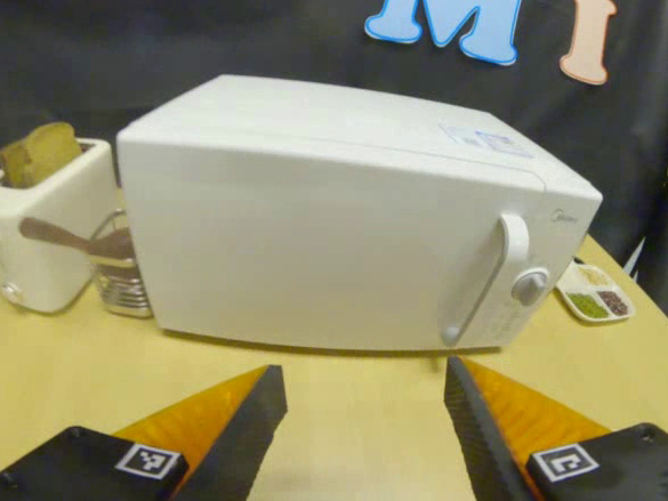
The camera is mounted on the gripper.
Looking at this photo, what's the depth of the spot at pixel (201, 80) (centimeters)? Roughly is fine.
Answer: 59cm
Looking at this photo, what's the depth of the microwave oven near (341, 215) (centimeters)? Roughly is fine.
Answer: 30cm
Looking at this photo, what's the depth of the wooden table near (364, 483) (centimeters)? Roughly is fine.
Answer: 29cm
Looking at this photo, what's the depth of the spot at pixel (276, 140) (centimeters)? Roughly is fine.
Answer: 26cm
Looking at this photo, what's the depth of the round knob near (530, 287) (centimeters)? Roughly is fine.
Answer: 34cm
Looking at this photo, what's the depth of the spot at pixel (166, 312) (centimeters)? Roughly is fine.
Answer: 37cm
